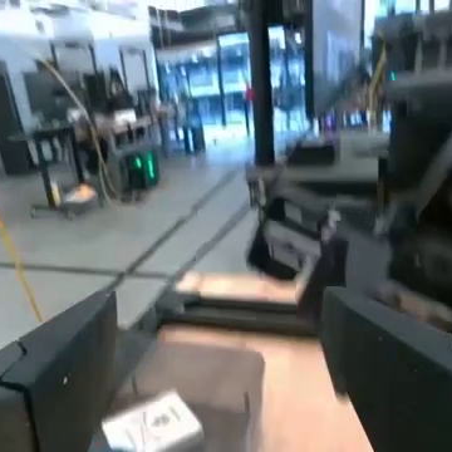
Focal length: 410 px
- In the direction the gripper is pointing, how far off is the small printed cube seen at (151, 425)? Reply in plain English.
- In the gripper's forward direction, the gap from the tips to the small printed cube seen at (151, 425) measures 236 mm.
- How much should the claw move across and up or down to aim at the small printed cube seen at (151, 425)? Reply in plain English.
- To center the small printed cube seen at (151, 425) on the tool axis, the gripper moves 40 mm to the left and 285 mm down.
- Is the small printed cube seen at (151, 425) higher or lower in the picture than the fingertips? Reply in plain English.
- In the picture, the small printed cube seen at (151, 425) appears lower than the fingertips.
